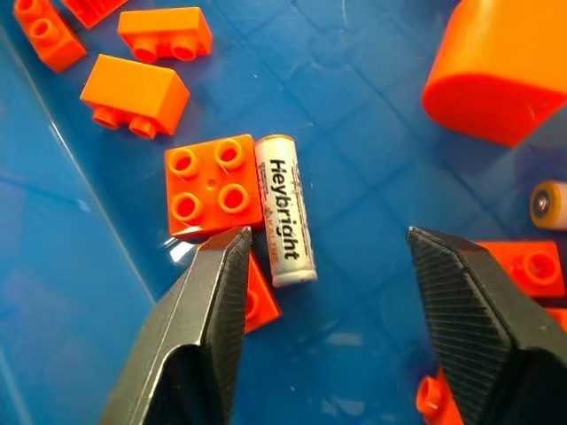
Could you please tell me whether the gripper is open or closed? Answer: The gripper is open.
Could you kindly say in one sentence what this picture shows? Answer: The picture shows orange-red toy bricks and a white "Heybright" cylinder on a blue surface, with two dark gripper fingers in the foreground.
For this image, determine the depth of the point at (515, 119). A rough figure will do. Write numbers in words. Answer: eleven centimetres
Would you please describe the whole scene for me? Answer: Several orange-red toy bricks are scattered on a blue surface, with a larger rounded orange object at the upper right. A white cylinder labelled "Heybright" lies beside one of the bricks, and the end of another cylinder shows at the right edge. Two dark gripper fingers reach in from the bottom of the view.
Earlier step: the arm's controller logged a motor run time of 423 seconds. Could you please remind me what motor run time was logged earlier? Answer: The logged motor run time was 423 seconds.
Does the point at (223, 71) lie farther from the camera than the battery @ (285, 210)? (Y/N) Answer: Y
